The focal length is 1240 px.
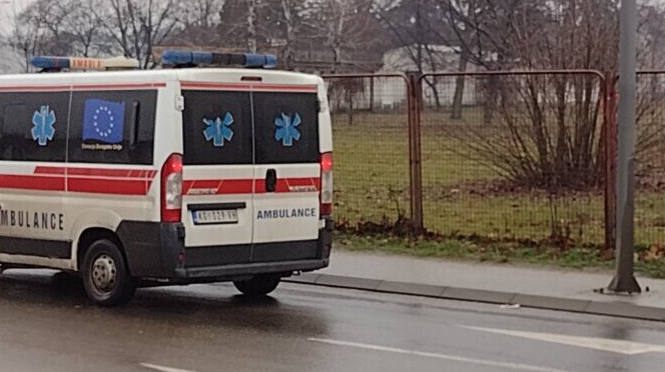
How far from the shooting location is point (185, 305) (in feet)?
37.7

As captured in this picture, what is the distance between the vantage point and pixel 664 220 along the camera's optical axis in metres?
14.3

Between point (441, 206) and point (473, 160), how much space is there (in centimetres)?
72

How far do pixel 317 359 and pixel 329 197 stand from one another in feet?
10.1

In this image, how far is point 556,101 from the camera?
17.0 metres

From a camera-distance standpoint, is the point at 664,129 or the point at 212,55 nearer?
the point at 212,55

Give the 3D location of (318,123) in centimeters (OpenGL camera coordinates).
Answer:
(-13, 59, -1169)

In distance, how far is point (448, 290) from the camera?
12419 mm

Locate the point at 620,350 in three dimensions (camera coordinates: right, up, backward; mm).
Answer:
(2192, -1254, -9585)

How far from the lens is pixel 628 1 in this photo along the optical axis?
1155cm

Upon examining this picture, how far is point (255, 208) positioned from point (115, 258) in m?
1.34

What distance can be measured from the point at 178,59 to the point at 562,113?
290 inches

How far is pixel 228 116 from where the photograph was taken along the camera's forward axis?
430 inches

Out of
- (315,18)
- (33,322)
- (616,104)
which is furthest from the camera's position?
(315,18)

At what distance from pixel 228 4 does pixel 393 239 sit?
43588 mm

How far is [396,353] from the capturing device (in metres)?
9.23

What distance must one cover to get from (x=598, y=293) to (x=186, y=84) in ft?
14.8

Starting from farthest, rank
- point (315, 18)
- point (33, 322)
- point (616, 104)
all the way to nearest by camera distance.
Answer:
1. point (315, 18)
2. point (616, 104)
3. point (33, 322)

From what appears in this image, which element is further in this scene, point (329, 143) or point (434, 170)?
point (434, 170)

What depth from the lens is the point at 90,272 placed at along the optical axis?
11.3 meters

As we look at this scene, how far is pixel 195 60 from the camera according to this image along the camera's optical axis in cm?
1104

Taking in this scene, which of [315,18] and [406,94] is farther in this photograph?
[315,18]

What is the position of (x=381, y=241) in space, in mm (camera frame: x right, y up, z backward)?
(606, -694, -15575)
